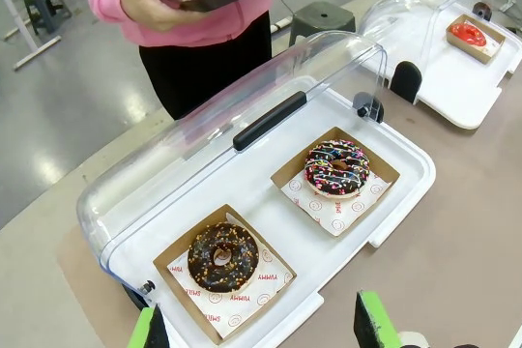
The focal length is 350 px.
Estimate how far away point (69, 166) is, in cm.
177.3
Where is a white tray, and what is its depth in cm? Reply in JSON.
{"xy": [236, 180], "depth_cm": 52.8}
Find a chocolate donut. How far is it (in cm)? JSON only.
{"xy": [227, 277], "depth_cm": 42.5}
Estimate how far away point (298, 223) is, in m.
0.481
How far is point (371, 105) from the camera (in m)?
0.506
